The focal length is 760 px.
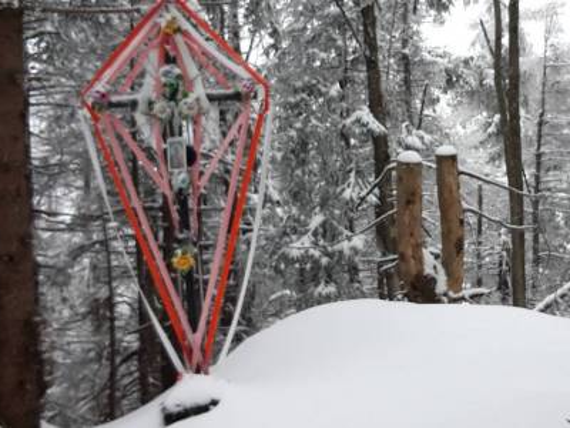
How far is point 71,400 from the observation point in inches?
490

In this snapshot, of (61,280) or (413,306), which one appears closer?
(413,306)

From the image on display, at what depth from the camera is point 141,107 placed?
446cm

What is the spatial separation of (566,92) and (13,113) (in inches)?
720

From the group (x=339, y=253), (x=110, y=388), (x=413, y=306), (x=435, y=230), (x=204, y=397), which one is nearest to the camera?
(x=204, y=397)

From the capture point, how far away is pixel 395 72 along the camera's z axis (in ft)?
46.1

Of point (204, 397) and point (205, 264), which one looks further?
point (205, 264)

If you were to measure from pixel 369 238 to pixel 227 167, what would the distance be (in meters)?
4.73

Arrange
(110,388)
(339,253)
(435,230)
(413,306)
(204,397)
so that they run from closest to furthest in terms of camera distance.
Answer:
(204,397) < (413,306) < (110,388) < (339,253) < (435,230)

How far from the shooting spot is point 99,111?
4.64 m

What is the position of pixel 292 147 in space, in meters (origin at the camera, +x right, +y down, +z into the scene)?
(0.16, -1.13, 12.96)

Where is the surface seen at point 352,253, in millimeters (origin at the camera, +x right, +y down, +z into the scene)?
(1135, 647, 12467)

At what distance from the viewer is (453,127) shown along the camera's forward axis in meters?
21.6

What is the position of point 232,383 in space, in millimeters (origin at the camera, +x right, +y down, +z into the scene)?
(-295, 1004, 4598)

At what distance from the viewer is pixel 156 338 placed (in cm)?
1036

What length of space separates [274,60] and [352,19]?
1.51m

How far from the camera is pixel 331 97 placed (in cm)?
1266

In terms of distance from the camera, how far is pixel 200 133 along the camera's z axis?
457 centimetres

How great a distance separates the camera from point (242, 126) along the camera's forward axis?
481 cm

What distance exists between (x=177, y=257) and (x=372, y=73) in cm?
771

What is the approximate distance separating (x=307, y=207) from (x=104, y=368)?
4217 mm

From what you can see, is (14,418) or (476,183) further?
(476,183)

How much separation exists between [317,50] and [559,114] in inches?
454
